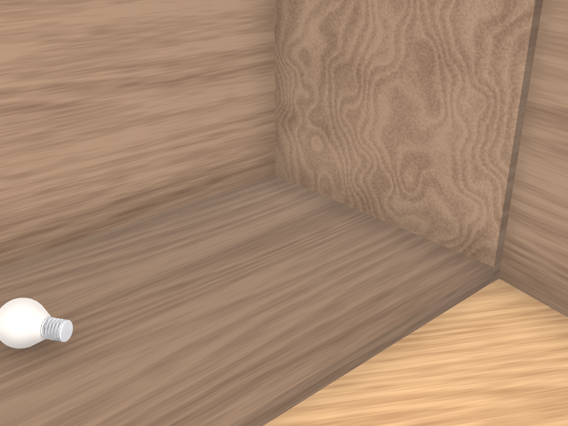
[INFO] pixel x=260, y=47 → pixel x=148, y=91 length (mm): 124
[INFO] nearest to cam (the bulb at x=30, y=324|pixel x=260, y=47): bulb at x=30, y=324
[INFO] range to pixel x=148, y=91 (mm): 546
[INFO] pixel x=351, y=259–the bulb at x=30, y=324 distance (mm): 241
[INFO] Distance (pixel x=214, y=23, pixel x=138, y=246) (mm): 203
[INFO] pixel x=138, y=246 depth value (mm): 537
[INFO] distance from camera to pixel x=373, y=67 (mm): 539
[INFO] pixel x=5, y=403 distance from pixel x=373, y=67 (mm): 366
